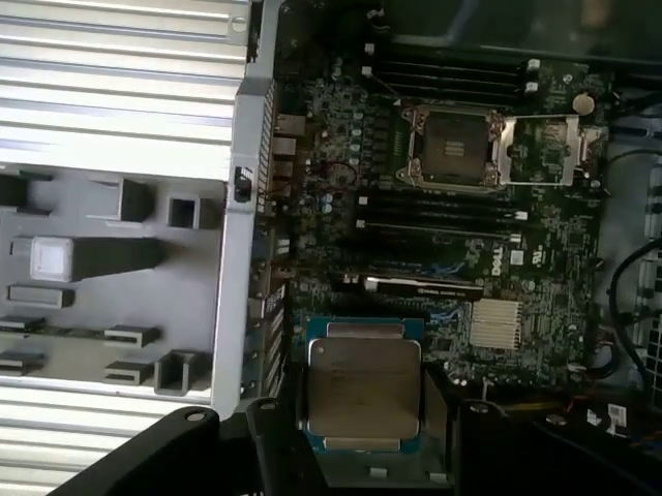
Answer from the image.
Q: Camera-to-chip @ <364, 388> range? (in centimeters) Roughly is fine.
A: 16 cm
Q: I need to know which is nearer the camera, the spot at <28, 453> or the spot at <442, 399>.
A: The spot at <442, 399>
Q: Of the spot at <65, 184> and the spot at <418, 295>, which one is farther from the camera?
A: The spot at <65, 184>
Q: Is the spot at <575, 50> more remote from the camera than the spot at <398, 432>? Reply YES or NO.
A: YES
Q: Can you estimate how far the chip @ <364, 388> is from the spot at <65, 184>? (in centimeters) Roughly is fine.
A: 38 cm
